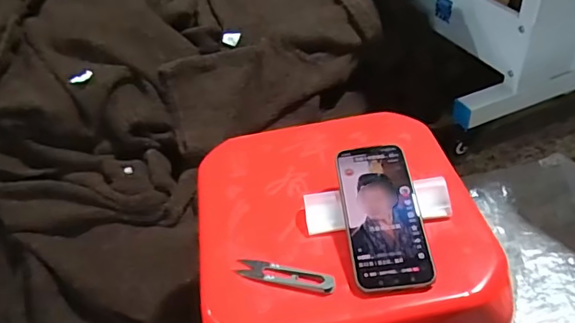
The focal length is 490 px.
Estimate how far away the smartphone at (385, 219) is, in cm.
49.3
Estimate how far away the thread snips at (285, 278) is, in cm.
47.7
